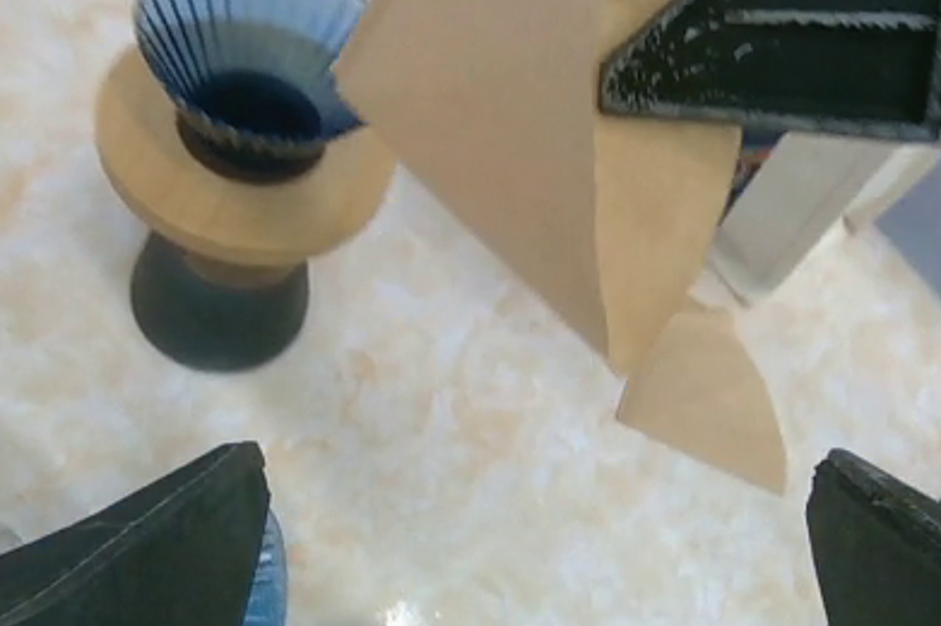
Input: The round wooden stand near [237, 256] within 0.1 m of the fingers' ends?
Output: No
